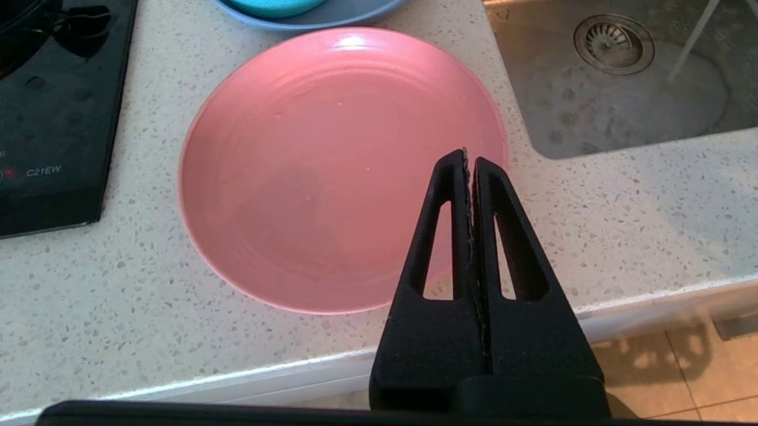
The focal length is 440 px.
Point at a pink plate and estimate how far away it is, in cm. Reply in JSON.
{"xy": [329, 124], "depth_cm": 31.3}
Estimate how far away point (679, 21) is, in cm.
67.8
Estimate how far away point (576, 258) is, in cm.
27.8
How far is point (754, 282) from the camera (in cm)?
27.4
